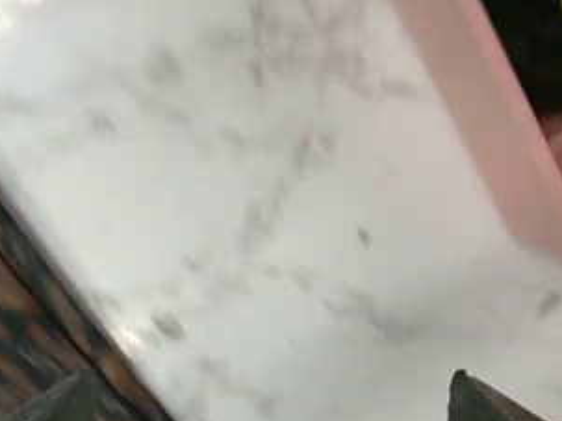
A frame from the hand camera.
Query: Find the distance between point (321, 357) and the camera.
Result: 0.279 m
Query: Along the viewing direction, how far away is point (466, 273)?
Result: 0.282 m
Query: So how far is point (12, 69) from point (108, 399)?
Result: 0.124 m
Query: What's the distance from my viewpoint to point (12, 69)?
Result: 0.261 m
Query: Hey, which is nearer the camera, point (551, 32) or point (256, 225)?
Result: point (551, 32)
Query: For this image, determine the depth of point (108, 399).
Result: 0.269 m
